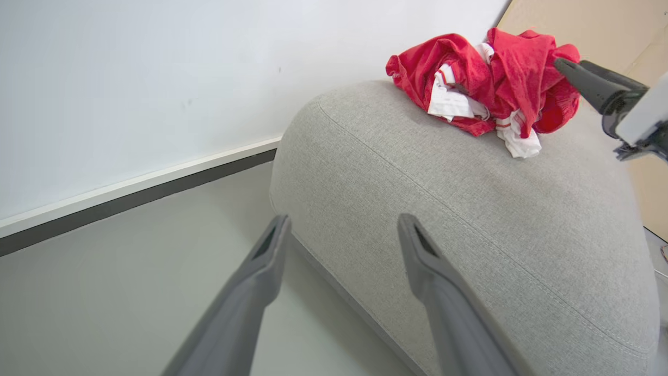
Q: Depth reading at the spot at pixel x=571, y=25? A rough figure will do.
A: approximately 103 centimetres
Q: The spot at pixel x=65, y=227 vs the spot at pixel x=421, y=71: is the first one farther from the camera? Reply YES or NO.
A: YES
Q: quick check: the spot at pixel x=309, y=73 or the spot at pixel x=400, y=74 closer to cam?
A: the spot at pixel x=400, y=74
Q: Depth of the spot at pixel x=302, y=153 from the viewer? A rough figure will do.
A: approximately 38 centimetres
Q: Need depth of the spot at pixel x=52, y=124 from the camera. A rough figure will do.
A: approximately 34 centimetres
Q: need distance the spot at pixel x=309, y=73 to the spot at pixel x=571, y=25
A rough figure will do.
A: approximately 118 centimetres
